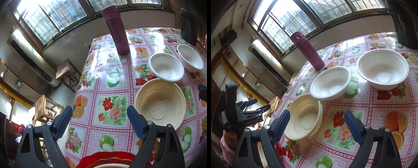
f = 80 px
Please report the distance between the lens and the maroon thermos at pixel (116,29).
[1] 13.3 cm [2] 24.4 cm
Answer: [2] 24.4 cm
What's the range from the camera to the table at pixel (110,80)?
[1] 28.8 cm [2] 41.5 cm
Answer: [1] 28.8 cm
Need depth of the cream ribbed bowl at pixel (160,103) from the camera.
[1] 17.0 cm [2] 10.7 cm
Answer: [1] 17.0 cm
How far from the camera would you say the white bowl at pixel (166,67) is?
[1] 46.3 cm [2] 31.3 cm [3] 21.1 cm [4] 68.6 cm
Answer: [3] 21.1 cm
distance camera pixel (77,140)
[1] 19.6 cm [2] 13.1 cm
Answer: [1] 19.6 cm
Along the viewing direction, how far away is pixel (121,77)?
[1] 27.3 cm [2] 17.4 cm [3] 43.0 cm
Answer: [1] 27.3 cm
